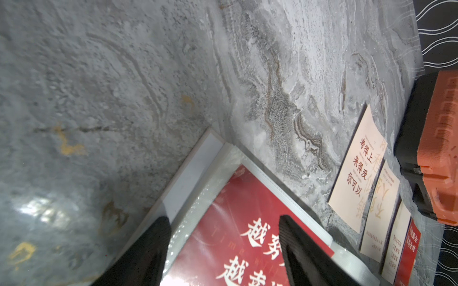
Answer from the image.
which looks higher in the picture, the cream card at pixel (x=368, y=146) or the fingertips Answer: the cream card at pixel (x=368, y=146)
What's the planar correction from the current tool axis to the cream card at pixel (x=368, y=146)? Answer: right: 20.9 cm, then down: 3.1 cm
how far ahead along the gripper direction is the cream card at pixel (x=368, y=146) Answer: ~14.0 cm
